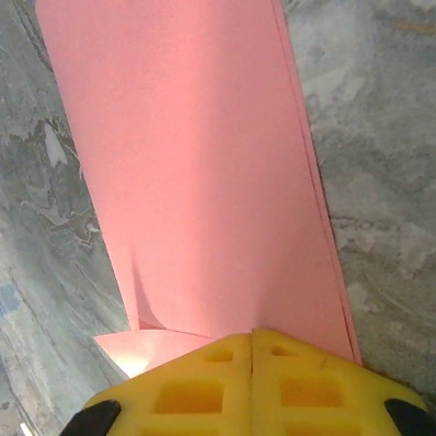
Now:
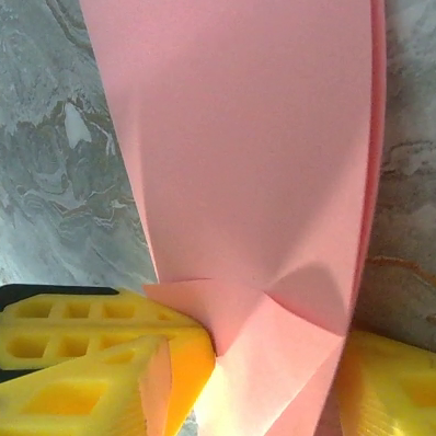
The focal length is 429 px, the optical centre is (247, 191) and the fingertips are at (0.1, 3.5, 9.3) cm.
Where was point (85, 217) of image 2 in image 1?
[69, 235]
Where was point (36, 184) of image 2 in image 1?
[29, 196]
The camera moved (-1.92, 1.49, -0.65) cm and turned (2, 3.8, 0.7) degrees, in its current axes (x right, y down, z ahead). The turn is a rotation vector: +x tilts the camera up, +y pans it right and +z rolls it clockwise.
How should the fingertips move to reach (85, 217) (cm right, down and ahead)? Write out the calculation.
In image 1: (69, 235)
Lens distortion: small
Corrected for the turn = (69, 235) rotated by (-2, -3.8, -0.7) degrees = (34, 254)
Disparity in x = 34 - 85 = -51 px
Pixels from centre = 34 - 247 = -213 px
Depth = (focal length * move right - pixels from centre * move ahead) / disparity = (429 * (-1.92) - (-213) * (-0.65)) / (-51) = (-823.68 - 138.45) / (-51) = -962.13 / (-51) = 18.9 cm
Right of the camera = (x - centre x) * depth / focal length = (85 - 247) * 18.9 / 429 = -7.1 cm
Down from the camera = (y - centre y) * depth / focal length = (217 - 191) * 18.9 / 429 = 1.1 cm
From the fingertips = (right, down, depth) - fingertips = (-7.1, 1.1, 18.9) - (0.1, 3.5, 9.3) = (-7.2, -2.4, 9.6) cm
Between the fingers? no
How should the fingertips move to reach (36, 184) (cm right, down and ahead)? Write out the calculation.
In image 1: (29, 196)
Lens distortion: small
Corrected for the turn = (29, 196) rotated by (-2, -3.8, -0.7) degrees = (-8, 214)
Disparity in x = -8 - 36 = -44 px
Pixels from centre = -8 - 247 = -255 px
Depth = (focal length * move right - pixels from centre * move ahead) / disparity = (429 * (-1.92) - (-255) * (-0.65)) / (-44) = (-823.68 - 165.75) / (-44) = -989.43 / (-44) = 22.5 cm
Right of the camera = (x - centre x) * depth / focal length = (36 - 247) * 22.5 / 429 = -11.1 cm
Down from the camera = (y - centre y) * depth / focal length = (184 - 191) * 22.5 / 429 = -0.4 cm
From the fingertips = (right, down, depth) - fingertips = (-11.1, -0.4, 22.5) - (0.1, 3.5, 9.3) = (-11.2, -3.9, 13.2) cm
Between the fingers? no
